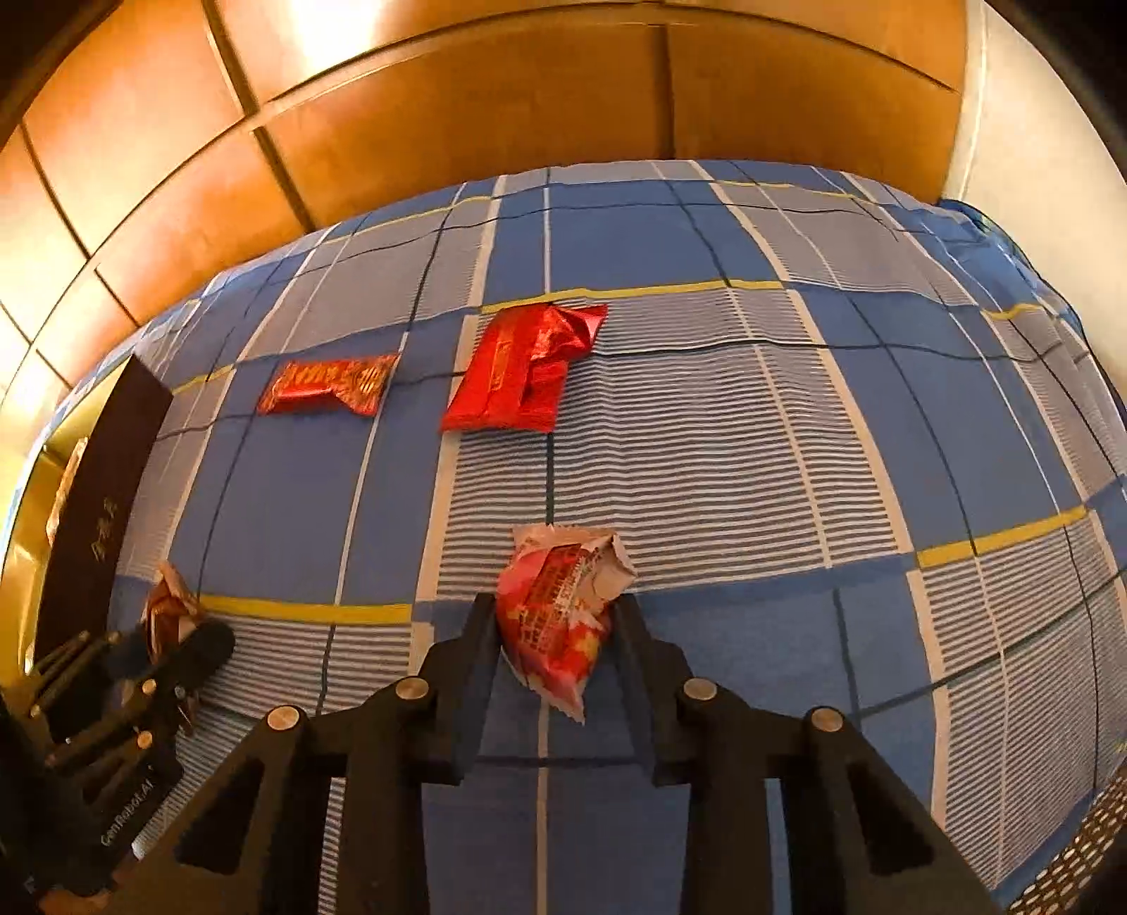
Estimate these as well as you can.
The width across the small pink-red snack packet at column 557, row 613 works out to 2.9 centimetres.
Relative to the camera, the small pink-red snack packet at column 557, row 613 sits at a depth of 9.8 centimetres.
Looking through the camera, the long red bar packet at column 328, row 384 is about 18.3 centimetres away.
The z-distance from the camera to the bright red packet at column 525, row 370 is 16.3 centimetres.
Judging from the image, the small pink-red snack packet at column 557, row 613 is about 4.3 centimetres long.
